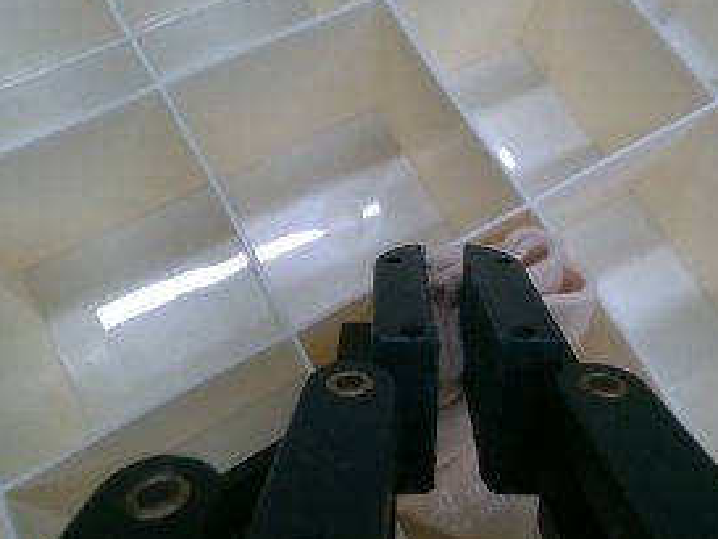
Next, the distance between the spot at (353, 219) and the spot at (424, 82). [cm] 4.8cm
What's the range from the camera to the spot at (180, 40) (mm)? 186mm
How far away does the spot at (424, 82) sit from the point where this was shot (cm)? 13.8cm
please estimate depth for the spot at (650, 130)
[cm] 15.6cm
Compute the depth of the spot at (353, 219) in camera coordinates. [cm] 17.0cm
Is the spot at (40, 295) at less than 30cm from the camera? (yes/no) Yes
